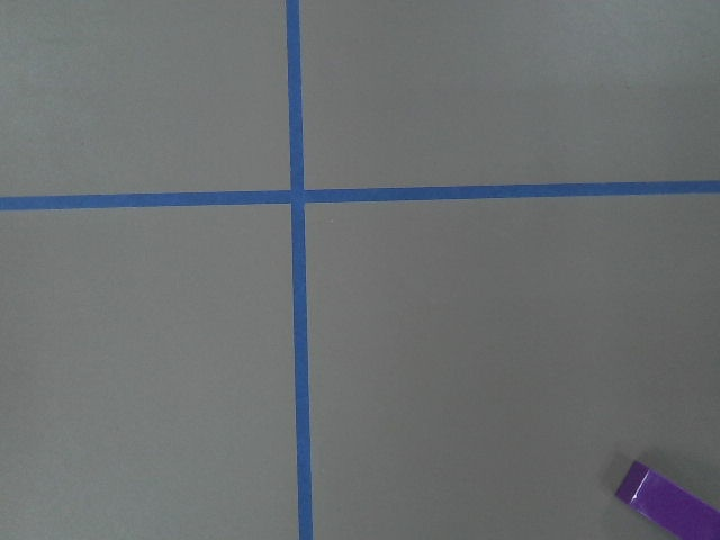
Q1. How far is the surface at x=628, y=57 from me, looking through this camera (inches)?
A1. about 15.9 in

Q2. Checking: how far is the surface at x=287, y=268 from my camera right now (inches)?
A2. about 15.2 in

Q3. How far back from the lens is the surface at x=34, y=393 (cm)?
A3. about 37.7 cm

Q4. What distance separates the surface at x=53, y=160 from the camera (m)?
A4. about 0.386 m

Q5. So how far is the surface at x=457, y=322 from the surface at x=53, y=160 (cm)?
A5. about 32.2 cm

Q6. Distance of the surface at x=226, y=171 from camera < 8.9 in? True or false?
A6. false

